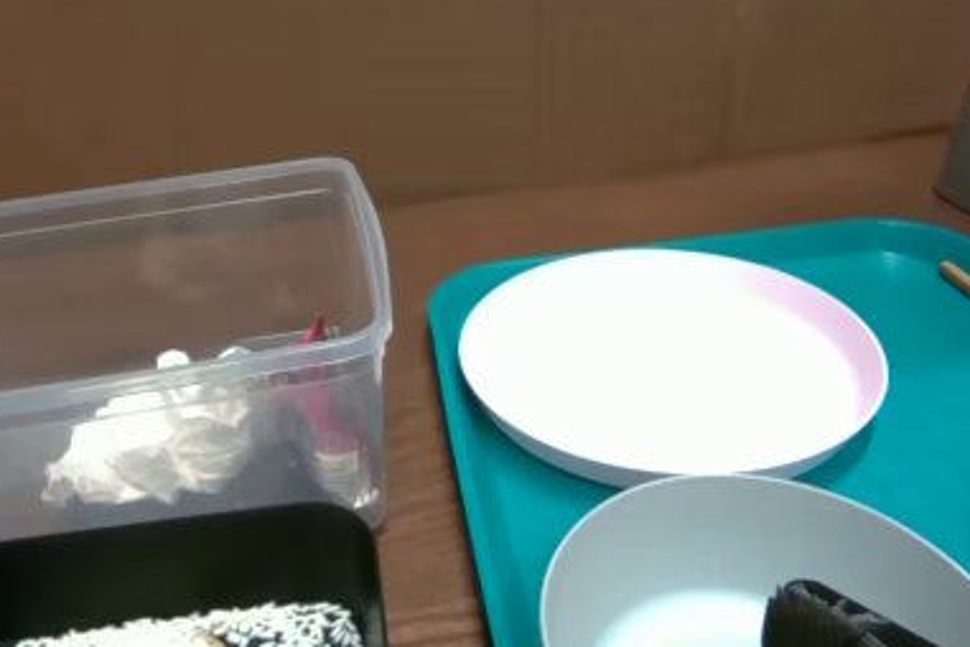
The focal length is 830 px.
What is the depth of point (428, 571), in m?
0.31
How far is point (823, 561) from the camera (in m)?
0.26
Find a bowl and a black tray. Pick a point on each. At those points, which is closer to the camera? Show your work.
Bowl: at (660, 360), depth ≈ 39.9 cm
Black tray: at (77, 582), depth ≈ 28.8 cm
Comparison: 28.8 < 39.9
Closer to the camera: black tray
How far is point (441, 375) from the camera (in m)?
0.40
